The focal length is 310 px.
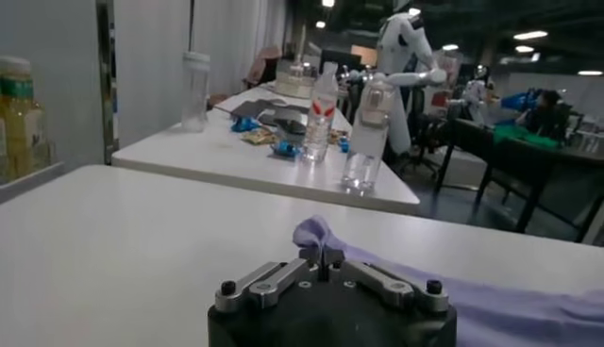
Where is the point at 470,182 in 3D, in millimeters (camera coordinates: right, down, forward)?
(1985, 46, 3656)

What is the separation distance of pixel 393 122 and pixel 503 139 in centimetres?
86.4

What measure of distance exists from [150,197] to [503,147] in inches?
99.01

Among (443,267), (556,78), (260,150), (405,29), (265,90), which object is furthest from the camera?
(556,78)

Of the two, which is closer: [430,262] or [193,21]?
[430,262]

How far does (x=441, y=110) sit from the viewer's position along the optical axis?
203.57 inches

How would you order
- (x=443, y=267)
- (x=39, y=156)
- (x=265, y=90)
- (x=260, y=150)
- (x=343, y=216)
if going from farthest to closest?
(x=265, y=90)
(x=260, y=150)
(x=39, y=156)
(x=343, y=216)
(x=443, y=267)

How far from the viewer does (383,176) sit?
71.6 cm

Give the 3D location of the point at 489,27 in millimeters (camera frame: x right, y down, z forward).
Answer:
(3707, -2986, 6110)

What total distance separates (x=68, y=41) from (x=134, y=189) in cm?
44.4

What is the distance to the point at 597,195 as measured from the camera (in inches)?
76.81

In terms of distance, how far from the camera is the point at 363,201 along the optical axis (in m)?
0.579

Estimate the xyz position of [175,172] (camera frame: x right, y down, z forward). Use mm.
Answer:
(-230, -12, 562)

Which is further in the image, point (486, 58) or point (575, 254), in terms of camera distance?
point (486, 58)

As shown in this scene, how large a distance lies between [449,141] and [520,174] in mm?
893

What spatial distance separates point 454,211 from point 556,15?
18.242 ft

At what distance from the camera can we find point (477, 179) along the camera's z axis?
3.785m

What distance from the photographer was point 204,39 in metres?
3.083

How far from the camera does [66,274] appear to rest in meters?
0.275

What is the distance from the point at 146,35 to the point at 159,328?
2265mm

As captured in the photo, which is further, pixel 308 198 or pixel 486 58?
pixel 486 58

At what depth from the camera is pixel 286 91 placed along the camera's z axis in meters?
2.101

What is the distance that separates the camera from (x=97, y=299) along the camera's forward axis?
0.842 ft
